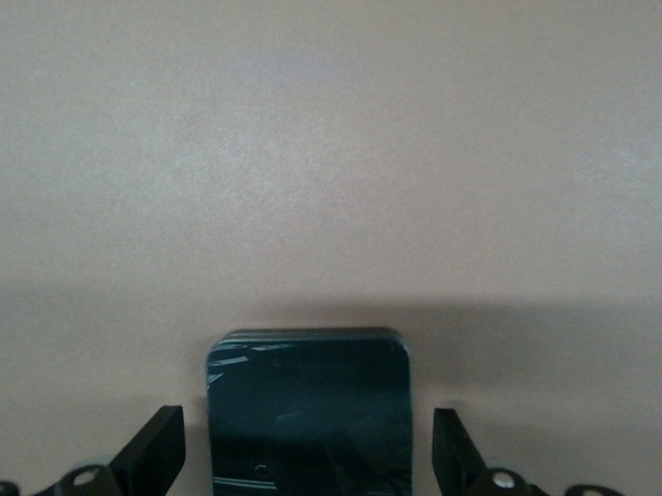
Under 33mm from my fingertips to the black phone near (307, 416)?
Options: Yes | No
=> Yes
